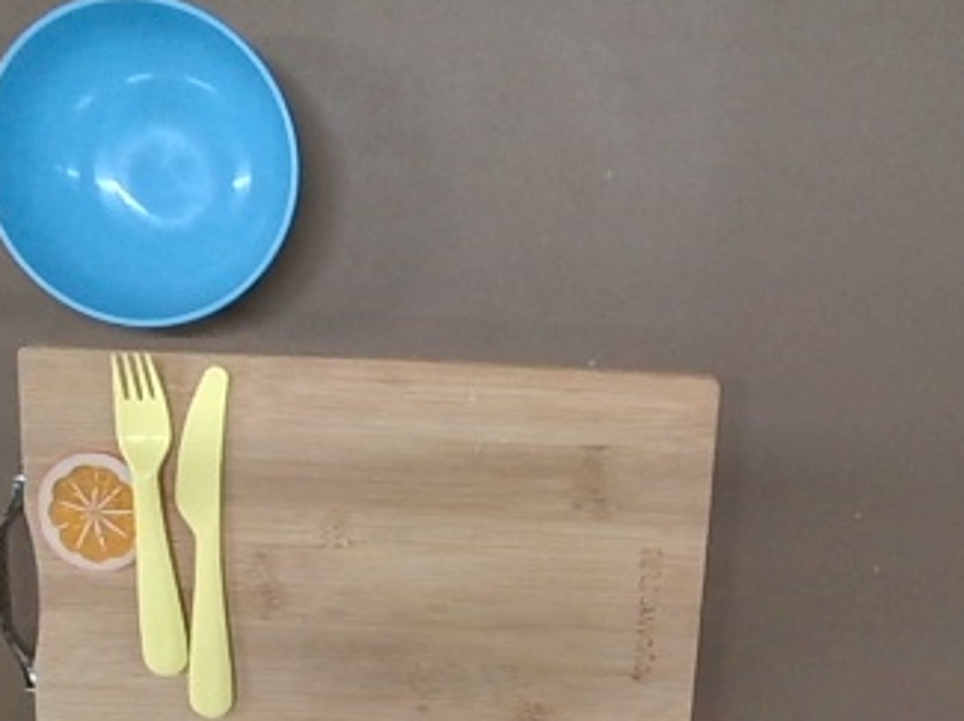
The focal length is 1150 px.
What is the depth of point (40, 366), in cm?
53.7
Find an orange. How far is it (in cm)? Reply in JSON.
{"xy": [87, 523], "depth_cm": 55.0}
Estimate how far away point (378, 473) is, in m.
0.547
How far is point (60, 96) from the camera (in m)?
0.495
